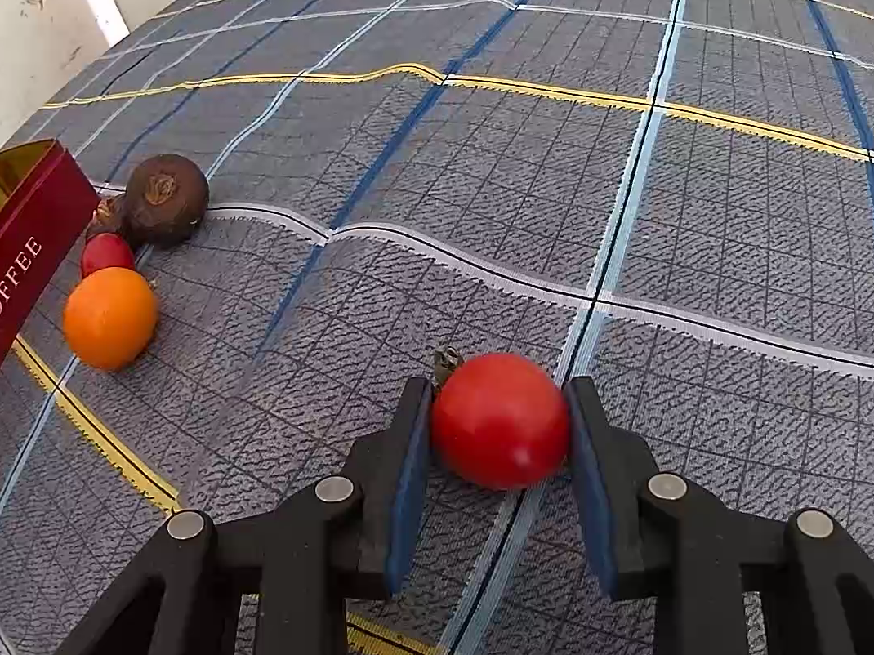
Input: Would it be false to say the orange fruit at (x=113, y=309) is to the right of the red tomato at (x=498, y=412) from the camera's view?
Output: yes
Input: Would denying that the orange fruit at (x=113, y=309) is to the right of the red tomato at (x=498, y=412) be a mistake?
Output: no
